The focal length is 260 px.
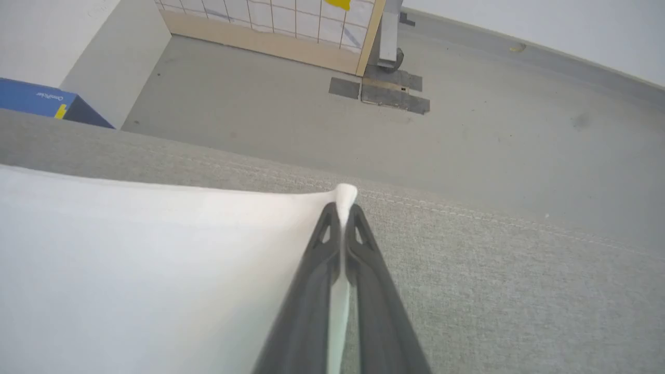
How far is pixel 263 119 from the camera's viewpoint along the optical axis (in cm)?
56.2

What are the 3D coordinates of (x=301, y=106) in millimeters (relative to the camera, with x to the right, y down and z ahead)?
(-72, -185, 584)

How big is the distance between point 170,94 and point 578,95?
3.566 ft

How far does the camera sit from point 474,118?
635 mm

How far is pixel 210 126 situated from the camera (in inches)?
21.33

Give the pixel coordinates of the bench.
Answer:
[494, 270]

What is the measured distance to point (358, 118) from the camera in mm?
591

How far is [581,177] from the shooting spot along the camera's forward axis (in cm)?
61.9

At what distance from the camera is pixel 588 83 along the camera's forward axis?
0.739m

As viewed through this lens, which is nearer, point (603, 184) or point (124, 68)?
point (124, 68)

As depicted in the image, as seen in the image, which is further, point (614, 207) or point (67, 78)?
point (614, 207)

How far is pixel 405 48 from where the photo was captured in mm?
684

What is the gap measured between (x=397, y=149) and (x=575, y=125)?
531 mm

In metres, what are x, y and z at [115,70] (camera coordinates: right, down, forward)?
(-0.417, -0.223, 0.472)

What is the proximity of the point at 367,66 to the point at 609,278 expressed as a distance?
23.72 inches

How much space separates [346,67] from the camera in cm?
61.0

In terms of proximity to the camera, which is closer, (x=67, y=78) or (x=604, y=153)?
(x=67, y=78)

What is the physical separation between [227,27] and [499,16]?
0.644 metres
